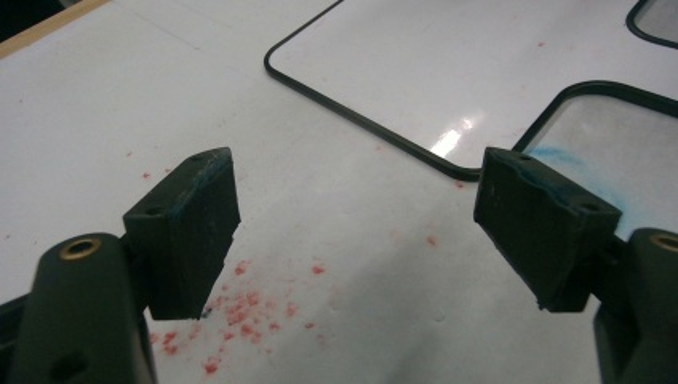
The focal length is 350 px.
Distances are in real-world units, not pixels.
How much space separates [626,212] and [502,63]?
0.304 feet

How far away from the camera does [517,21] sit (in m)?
0.20

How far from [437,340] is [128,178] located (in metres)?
0.17

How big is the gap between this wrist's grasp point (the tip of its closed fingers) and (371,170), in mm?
53

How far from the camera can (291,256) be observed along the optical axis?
0.463 ft

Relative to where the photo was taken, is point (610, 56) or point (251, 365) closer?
point (251, 365)

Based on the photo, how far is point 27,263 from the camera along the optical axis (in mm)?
161

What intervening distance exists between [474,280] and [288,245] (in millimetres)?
73

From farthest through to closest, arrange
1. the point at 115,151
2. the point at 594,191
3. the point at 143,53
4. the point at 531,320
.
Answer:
the point at 143,53 → the point at 115,151 → the point at 594,191 → the point at 531,320

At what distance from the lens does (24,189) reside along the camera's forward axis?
19.0 centimetres

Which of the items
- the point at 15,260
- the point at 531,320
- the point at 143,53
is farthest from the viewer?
the point at 143,53

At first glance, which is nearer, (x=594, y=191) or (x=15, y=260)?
(x=594, y=191)

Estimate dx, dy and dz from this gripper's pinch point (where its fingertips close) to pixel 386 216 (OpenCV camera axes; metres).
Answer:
(0.015, 0.015, 0.037)

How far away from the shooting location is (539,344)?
4.32 inches

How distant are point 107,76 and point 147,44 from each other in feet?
0.13

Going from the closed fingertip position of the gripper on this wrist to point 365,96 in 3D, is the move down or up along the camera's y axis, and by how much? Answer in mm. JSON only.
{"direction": "up", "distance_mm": 46}

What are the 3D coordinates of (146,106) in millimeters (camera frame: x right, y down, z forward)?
(-121, -54, 216)

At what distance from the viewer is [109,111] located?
22.0cm

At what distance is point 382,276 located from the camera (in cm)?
13.1

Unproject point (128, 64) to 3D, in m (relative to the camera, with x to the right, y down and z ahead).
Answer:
(-0.151, -0.092, 0.248)

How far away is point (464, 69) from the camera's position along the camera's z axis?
181 mm

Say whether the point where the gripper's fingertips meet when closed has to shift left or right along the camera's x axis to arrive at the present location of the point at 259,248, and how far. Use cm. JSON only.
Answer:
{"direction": "left", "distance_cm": 3.8}

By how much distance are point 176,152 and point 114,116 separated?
66 millimetres

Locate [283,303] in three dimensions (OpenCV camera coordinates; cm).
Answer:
(-2.1, 4.2, 13.1)

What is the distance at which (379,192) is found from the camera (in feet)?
0.50

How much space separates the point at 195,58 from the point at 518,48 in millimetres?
202

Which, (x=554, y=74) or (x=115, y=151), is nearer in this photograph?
(x=554, y=74)
